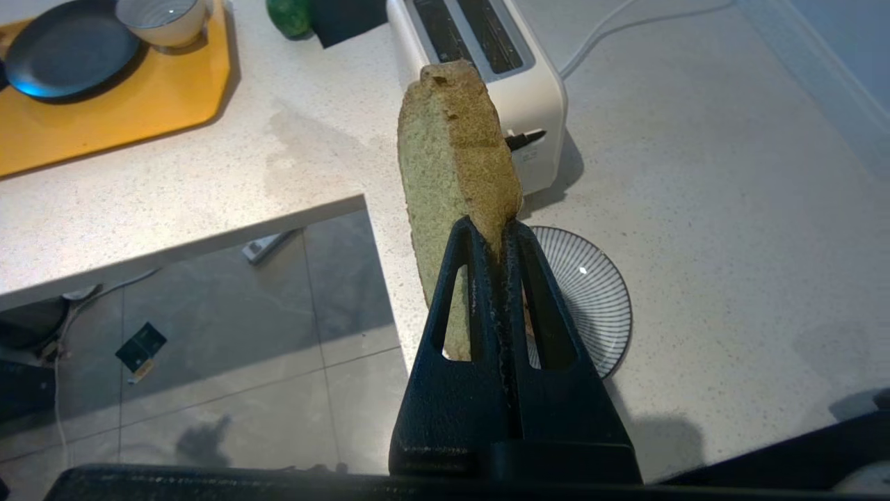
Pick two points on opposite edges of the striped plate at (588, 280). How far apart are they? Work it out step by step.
Physical span ≈ 14.1 cm
Edge pixels: (566, 231), (623, 356)
Span in the image = √((623 - 566)² + (356 - 231)²) = 137 px
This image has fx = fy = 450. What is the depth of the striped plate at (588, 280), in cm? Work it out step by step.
Distance from the camera = focal length · physical span / span in the image = 450 · 14.1 / 137 = 46.3 cm
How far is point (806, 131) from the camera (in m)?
0.554
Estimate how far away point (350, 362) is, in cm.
130.3
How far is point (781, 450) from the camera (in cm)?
41.6
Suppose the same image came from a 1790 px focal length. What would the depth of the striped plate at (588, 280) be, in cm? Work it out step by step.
Distance from the camera = focal length · physical span / span in the image = 1790 · 14.1 / 137 = 184.2 cm
